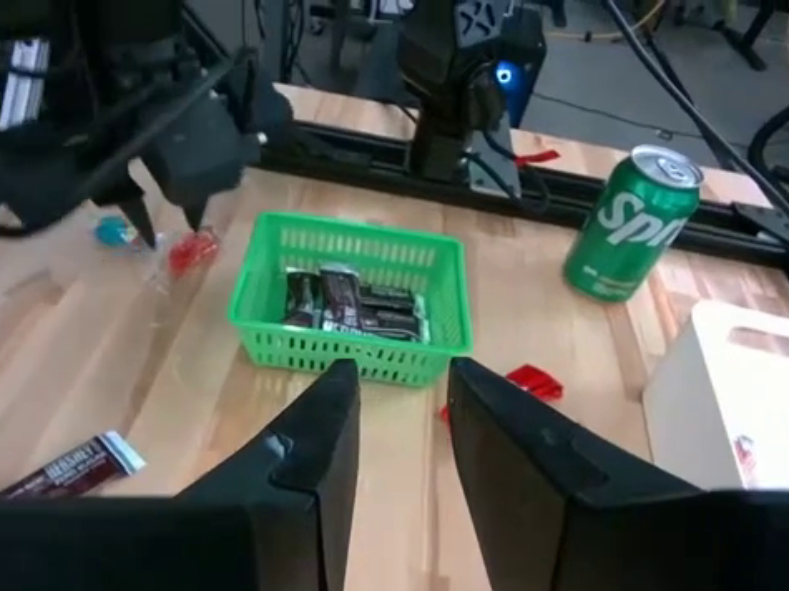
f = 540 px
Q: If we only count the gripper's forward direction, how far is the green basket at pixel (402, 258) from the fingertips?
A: 0.305 m.
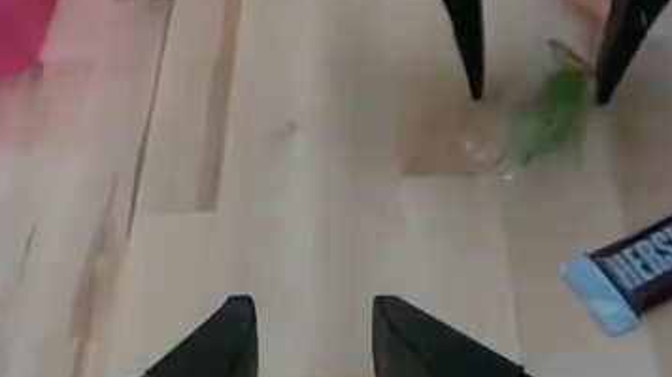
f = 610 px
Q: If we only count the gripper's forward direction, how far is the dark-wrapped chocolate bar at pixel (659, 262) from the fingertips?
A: 0.115 m.
